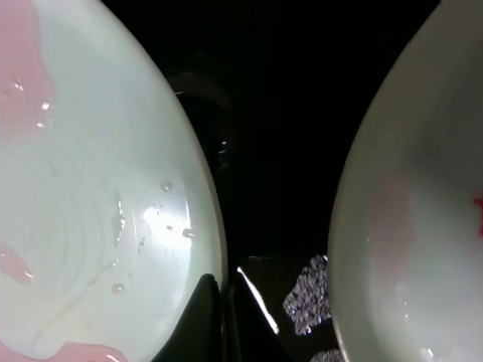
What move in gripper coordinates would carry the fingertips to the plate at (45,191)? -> 58 mm left, 21 mm up, 28 mm forward
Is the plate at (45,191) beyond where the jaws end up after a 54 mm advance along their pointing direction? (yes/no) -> No
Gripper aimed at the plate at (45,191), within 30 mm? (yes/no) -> No
